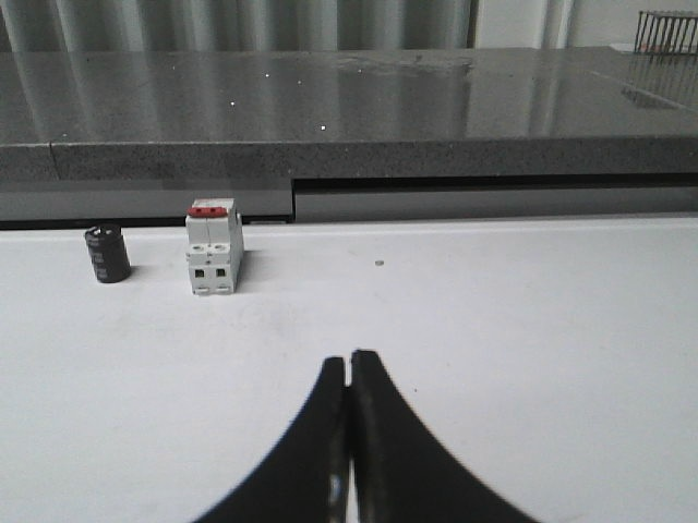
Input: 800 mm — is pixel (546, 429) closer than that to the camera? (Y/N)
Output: Y.
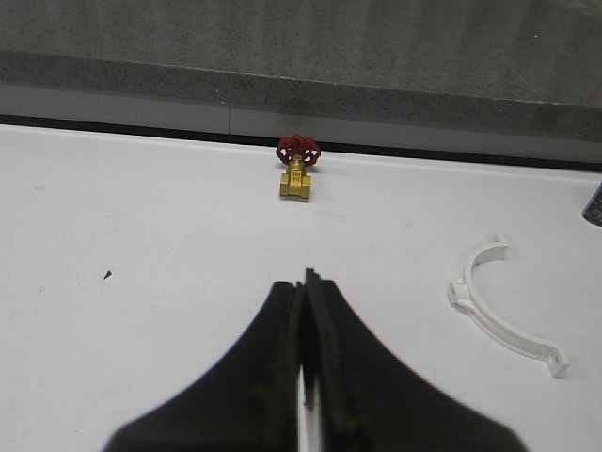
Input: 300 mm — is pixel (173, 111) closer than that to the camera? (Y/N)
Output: N.
